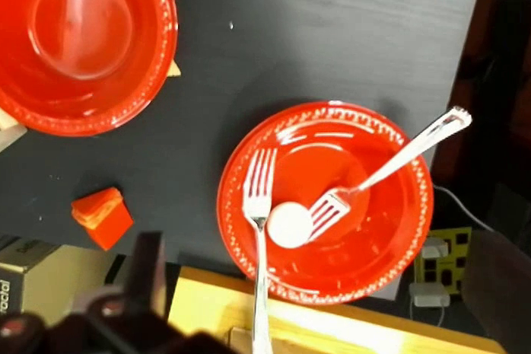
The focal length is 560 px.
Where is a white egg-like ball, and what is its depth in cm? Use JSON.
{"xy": [290, 225], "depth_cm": 49.4}
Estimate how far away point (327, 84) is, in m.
0.485
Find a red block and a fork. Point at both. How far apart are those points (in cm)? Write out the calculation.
Red block: at (102, 218), depth ≈ 48.7 cm
Fork: at (259, 205), depth ≈ 46.7 cm
Gap across the image ≈ 13.6 cm
Depth gap = 48.7 − 46.7 = 2.0 cm
Distance = √(gap across the image² + depth gap²) = √(13.6² + 2.0²) = 13.7 cm
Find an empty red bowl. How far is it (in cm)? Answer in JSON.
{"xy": [73, 19], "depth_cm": 48.1}
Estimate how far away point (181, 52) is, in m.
0.484
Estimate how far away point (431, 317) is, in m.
1.272
